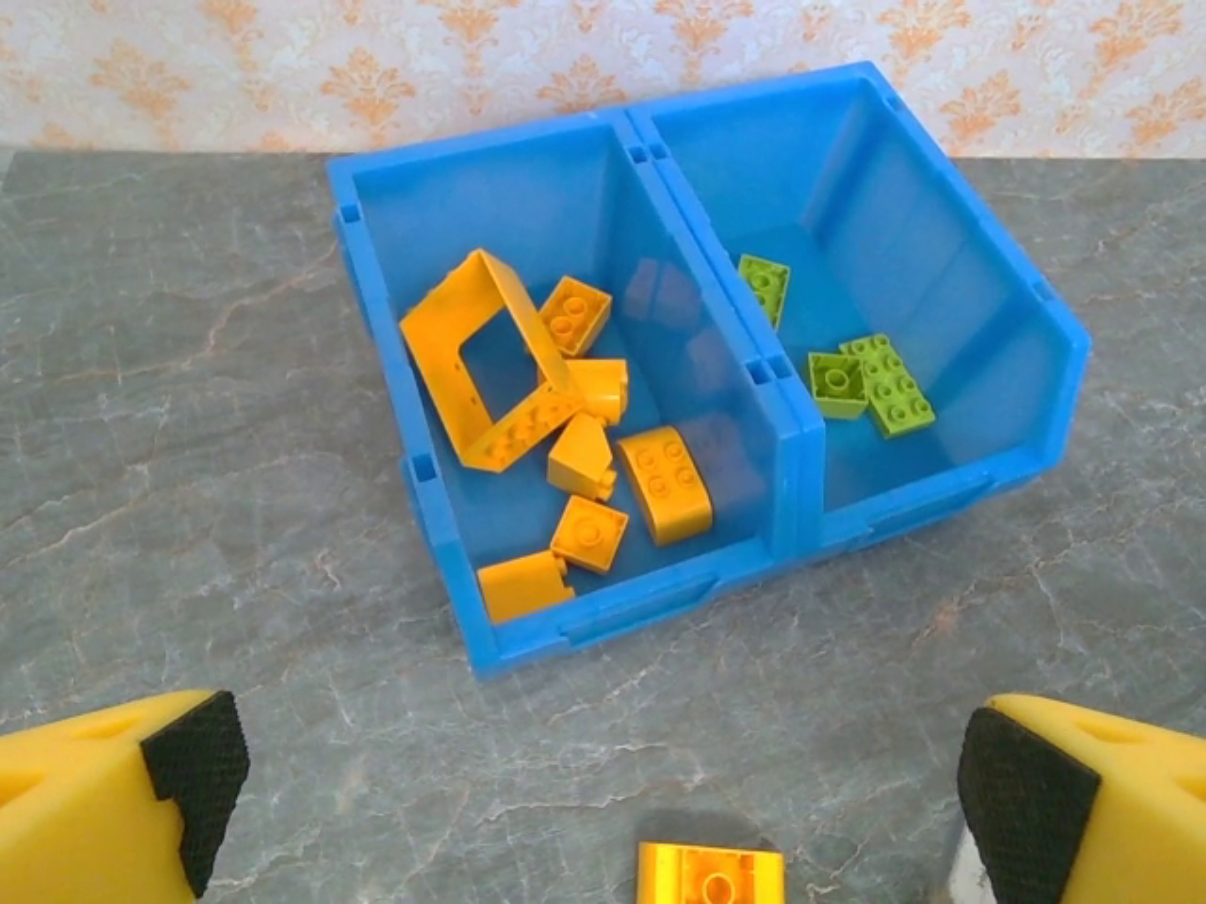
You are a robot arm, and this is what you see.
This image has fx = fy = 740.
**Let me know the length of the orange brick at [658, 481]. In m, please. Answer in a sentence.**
The physical length of the orange brick at [658, 481] comes to roughly 0.059 meters.

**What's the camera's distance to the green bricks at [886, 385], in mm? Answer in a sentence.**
Measured from the camera, the green bricks at [886, 385] is 432 millimeters away.

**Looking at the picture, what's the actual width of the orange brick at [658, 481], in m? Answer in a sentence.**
The breadth of the orange brick at [658, 481] is about 0.035 meters.

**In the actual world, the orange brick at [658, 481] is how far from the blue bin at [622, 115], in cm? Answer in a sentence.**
Between the orange brick at [658, 481] and the blue bin at [622, 115], the distance is 18.8 centimeters.

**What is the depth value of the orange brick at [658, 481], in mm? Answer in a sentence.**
The camera is separated from the orange brick at [658, 481] by 385 millimeters.

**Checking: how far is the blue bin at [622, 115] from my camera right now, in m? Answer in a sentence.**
Relative to the camera, the blue bin at [622, 115] sits at a depth of 0.377 meters.

